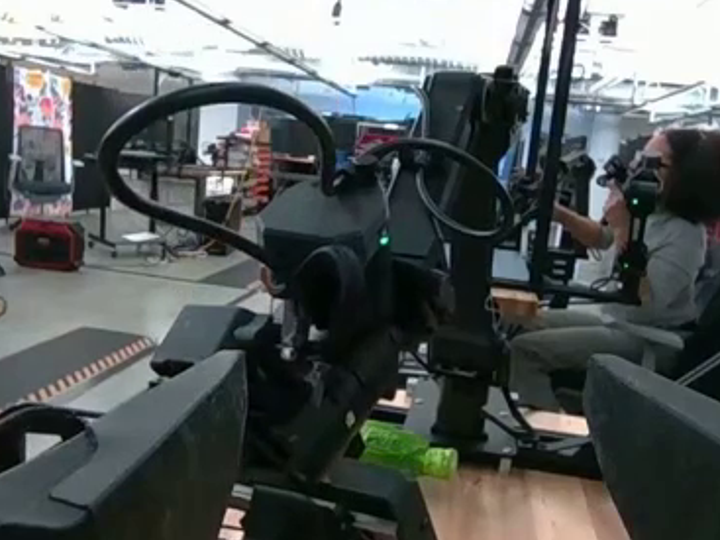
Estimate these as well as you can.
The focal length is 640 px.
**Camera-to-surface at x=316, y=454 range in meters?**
0.288

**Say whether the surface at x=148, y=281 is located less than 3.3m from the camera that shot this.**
Nope

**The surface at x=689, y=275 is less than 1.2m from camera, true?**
Nope

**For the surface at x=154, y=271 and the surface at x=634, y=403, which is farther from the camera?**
surface at x=154, y=271

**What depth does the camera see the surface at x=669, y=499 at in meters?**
0.081

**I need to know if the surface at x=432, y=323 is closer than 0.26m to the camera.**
Nope

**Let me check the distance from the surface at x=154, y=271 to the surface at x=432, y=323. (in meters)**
5.125

